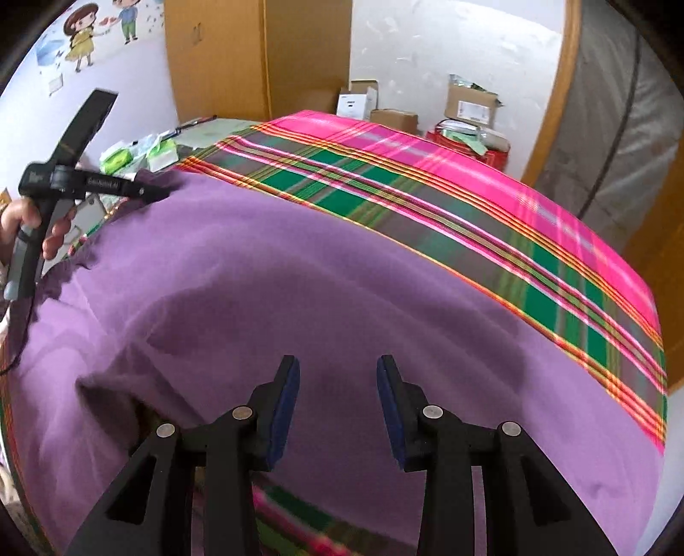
the pink-and-green plaid bedcover seen at (492, 223) z-depth ... 23.7 cm
nearer item, pixel (236, 265) vs pixel (486, 352) ... Pixel (486, 352)
true distance pixel (395, 196) to the pink-and-green plaid bedcover seen at (492, 223) ... 10.7 cm
